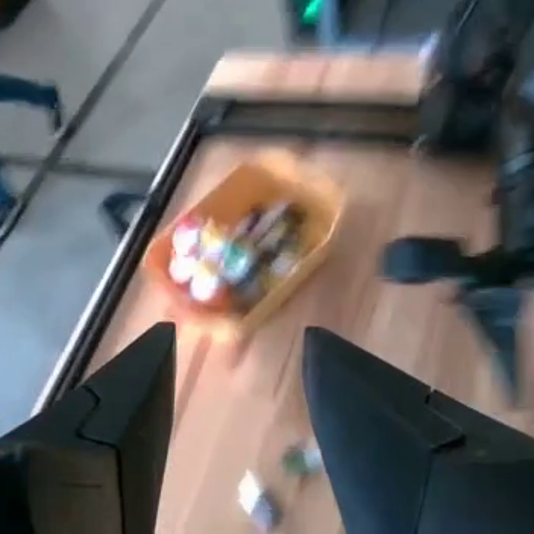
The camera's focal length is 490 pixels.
To reach the tray at (x=298, y=276), the hand has to go right.
The forward distance from the fingertips along the approach axis to the tray at (x=298, y=276) is 396 mm.
